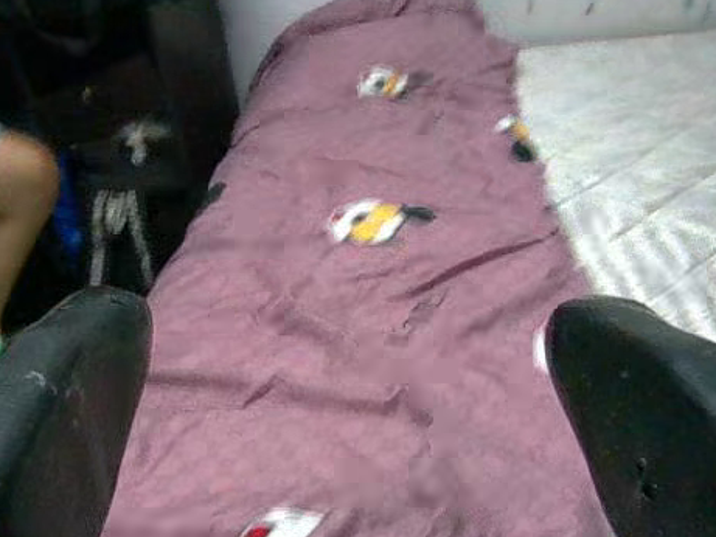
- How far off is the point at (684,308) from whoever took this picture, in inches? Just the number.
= 25.3
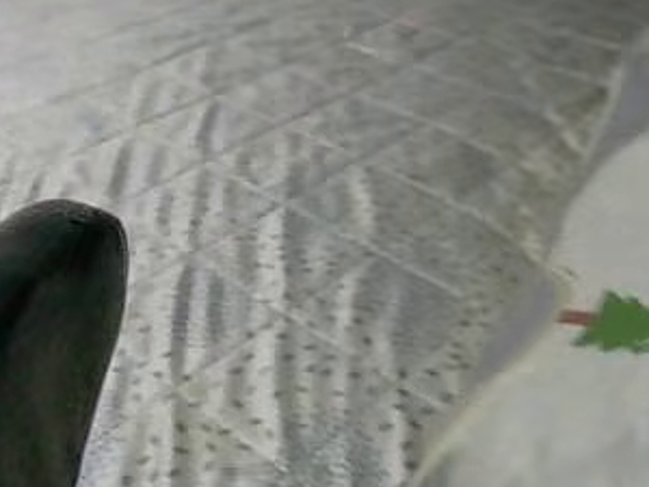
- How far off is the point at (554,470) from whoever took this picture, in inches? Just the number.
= 15.4
